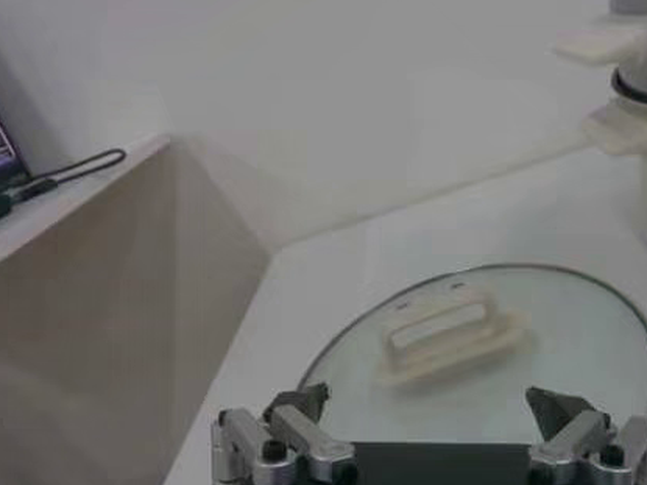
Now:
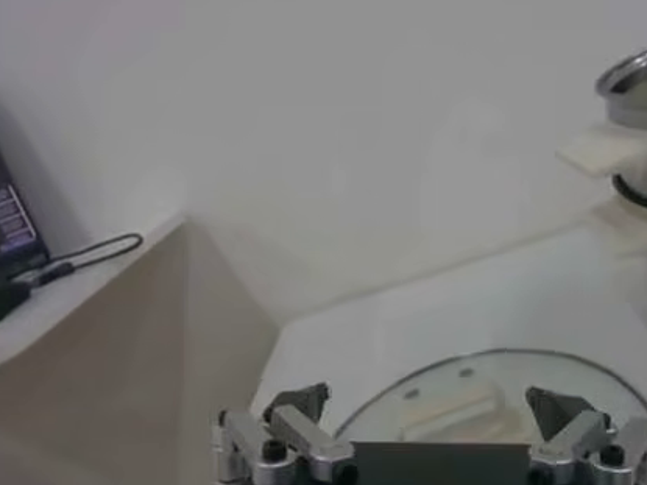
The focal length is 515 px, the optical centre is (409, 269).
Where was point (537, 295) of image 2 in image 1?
[530, 215]
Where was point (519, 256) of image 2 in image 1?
[513, 179]
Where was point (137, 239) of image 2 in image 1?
[121, 154]
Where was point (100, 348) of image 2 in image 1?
[90, 274]
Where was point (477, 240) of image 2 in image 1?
[471, 164]
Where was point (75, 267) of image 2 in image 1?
[58, 182]
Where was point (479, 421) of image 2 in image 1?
[469, 324]
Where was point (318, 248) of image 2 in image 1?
[309, 171]
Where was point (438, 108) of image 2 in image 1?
[433, 20]
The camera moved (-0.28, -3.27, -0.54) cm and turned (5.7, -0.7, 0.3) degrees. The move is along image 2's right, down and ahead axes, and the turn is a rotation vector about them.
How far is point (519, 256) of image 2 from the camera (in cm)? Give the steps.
In image 1: (513, 179)
Lens distortion: small
Corrected for the turn = (513, 179) rotated by (-5.7, 0.7, -0.3) degrees = (518, 230)
Shift in y = 230 - 256 = -26 px
Pixels from centre = 230 - 269 = -39 px
Depth = (focal length * move down - pixels from centre * move ahead) / shift = (515 * (-3.27) - (-39) * (-0.54)) / (-26) = (-1684.05 - 21.06) / (-26) = -1705.11 / (-26) = 65.6 cm
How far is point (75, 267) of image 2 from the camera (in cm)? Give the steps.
In image 1: (58, 182)
Lens distortion: small
Corrected for the turn = (58, 182) rotated by (-5.7, 0.7, -0.3) degrees = (71, 236)
Shift in y = 236 - 267 = -31 px
Pixels from centre = 236 - 269 = -33 px
Depth = (focal length * move down - pixels from centre * move ahead) / shift = (515 * (-3.27) - (-33) * (-0.54)) / (-31) = (-1684.05 - 17.82) / (-31) = -1701.87 / (-31) = 54.9 cm
